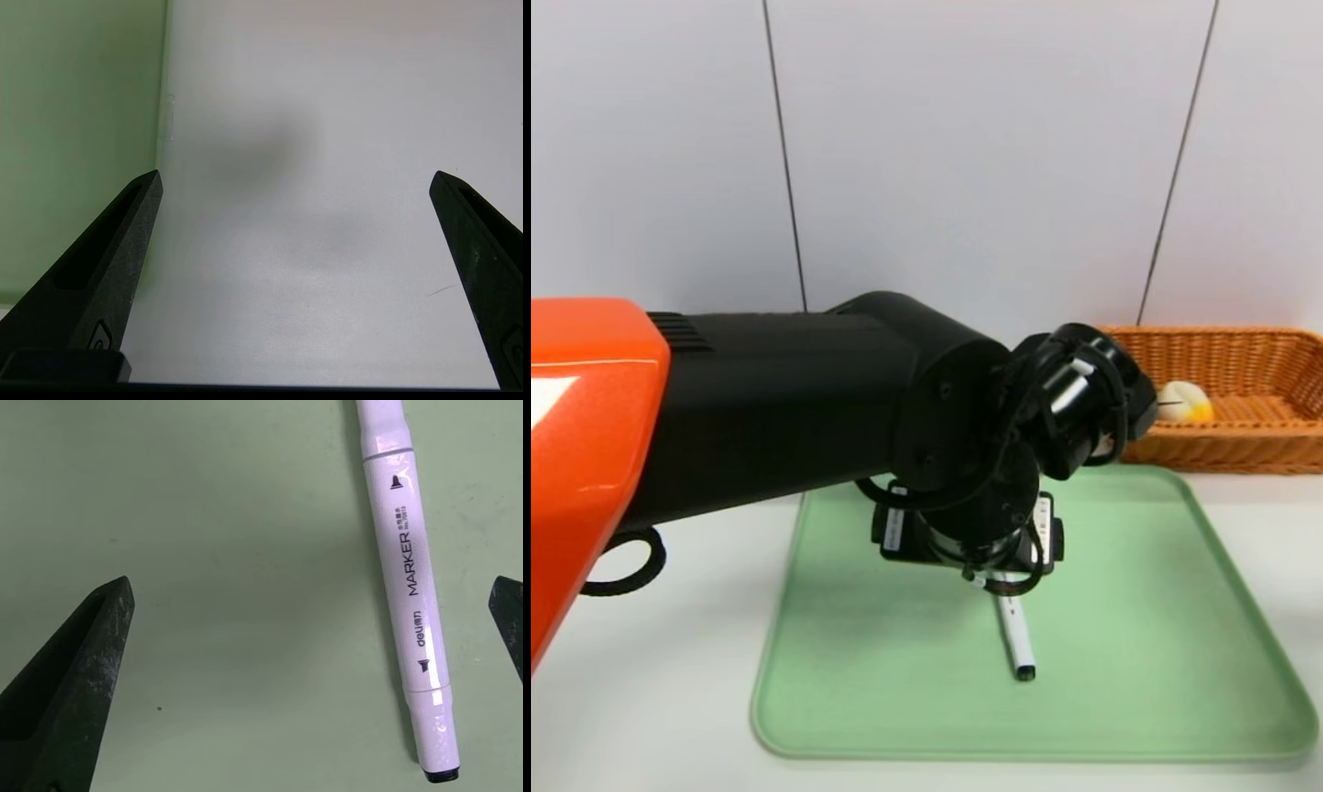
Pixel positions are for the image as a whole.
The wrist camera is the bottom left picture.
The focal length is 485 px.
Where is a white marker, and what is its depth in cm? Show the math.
Location: (407, 559)
Edge pixels: (380, 562), (429, 554)
Size in pixels = √((429 - 380)² + (562 - 554)²) = 50 px
Physical size ≈ 1.6 cm
Distance from the camera = focal length · physical size / size in pixels = 485 · 1.6 / 50 = 15.5 cm
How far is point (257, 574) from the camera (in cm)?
17.6
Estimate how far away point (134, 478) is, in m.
0.171
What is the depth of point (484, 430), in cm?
16.7
